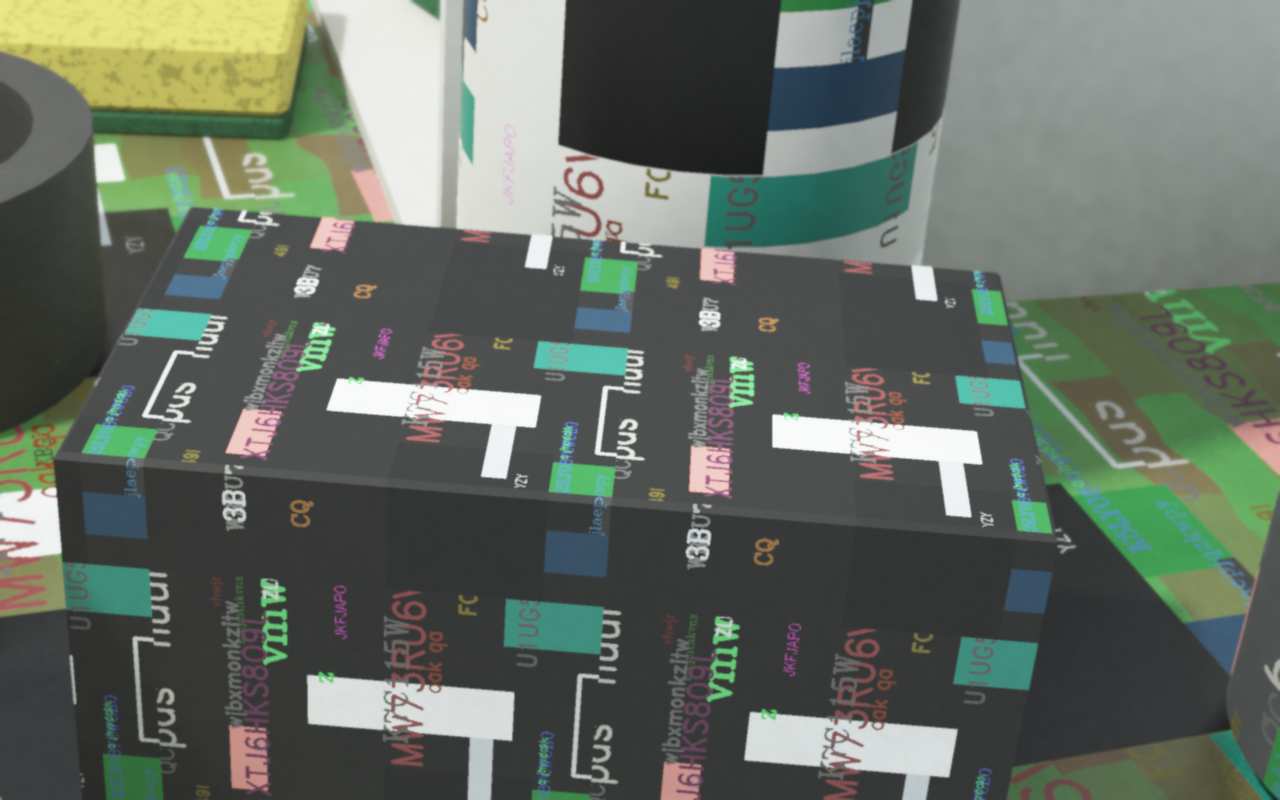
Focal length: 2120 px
Find the distance between the point at (1176, 113) and the camera.
The point at (1176, 113) sits 18.8 inches from the camera.
Is the point at (1166, 415) nearer the camera than the box near (549, 523), or is it the reverse?
In this photo, of the point at (1166, 415) and the box near (549, 523), the one closer to the camera is the box near (549, 523).
Looking at this photo, what's the depth of the point at (972, 231)?
Measured from the camera, the point at (972, 231) is 18.9 inches away.
